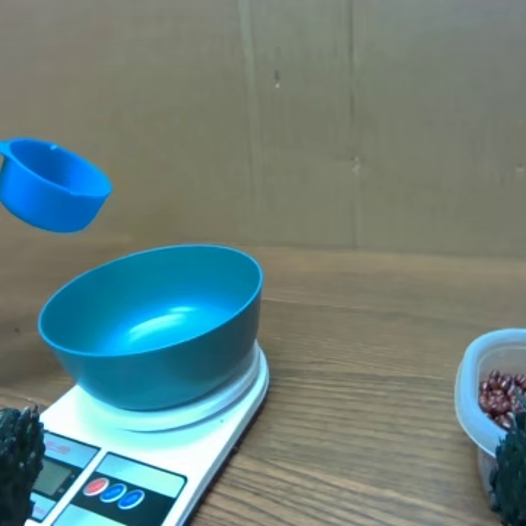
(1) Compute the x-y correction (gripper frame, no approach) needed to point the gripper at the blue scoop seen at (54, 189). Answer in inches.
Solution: 6.6 inches to the left, 1.1 inches down.
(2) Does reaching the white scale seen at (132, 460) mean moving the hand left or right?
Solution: Left.
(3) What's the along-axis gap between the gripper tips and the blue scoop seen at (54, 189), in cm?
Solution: 27.2 centimeters.
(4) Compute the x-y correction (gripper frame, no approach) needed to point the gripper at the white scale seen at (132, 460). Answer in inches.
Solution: 3.8 inches to the left, 7.1 inches down.
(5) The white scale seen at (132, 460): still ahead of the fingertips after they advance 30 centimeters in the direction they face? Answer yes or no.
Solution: No.
